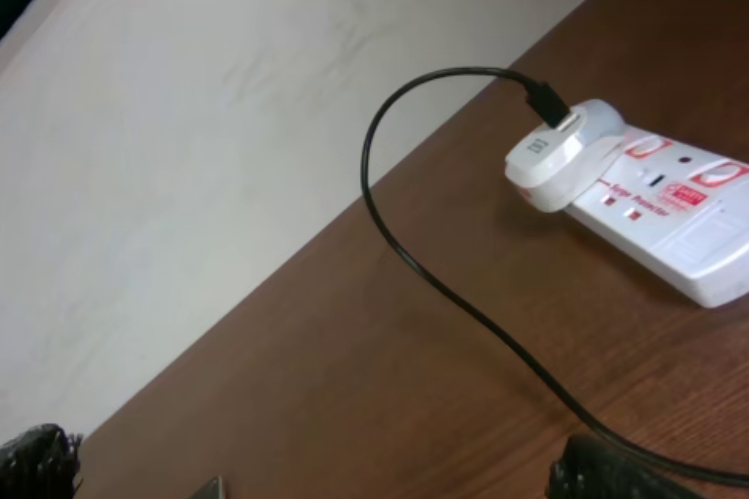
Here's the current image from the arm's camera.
The approach-axis offset between the TCP and the white adapter seen at x=712, y=219 is 15.8 cm.
In the photo, the white adapter seen at x=712, y=219 is found to the right of the gripper.
